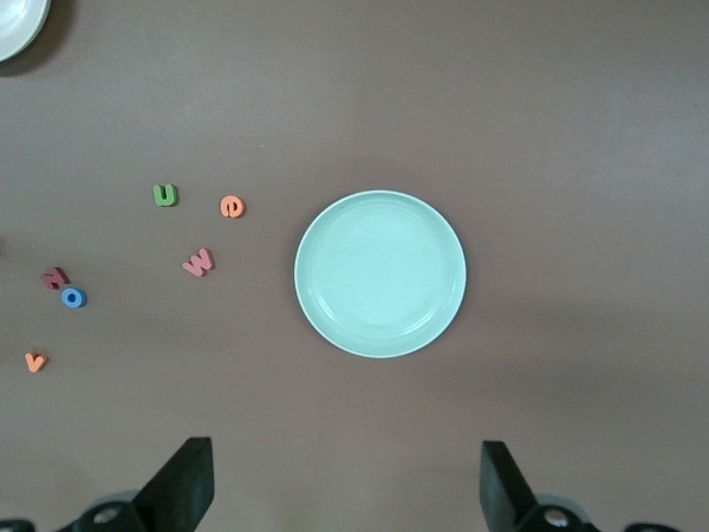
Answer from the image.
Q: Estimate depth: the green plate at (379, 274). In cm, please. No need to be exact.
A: 55
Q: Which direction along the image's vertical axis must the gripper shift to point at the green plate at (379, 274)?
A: up
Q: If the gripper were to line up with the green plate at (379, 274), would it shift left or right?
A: right
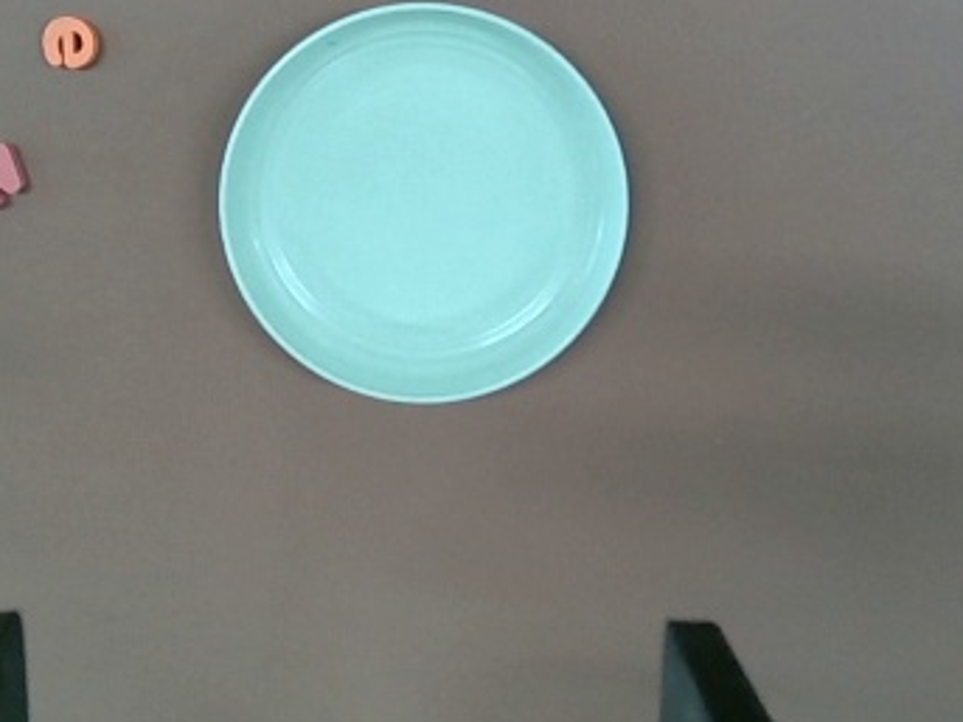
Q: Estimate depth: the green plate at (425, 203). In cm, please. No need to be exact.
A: 55
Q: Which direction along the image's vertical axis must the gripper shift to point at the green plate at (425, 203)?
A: up
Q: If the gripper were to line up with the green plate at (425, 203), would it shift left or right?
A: right
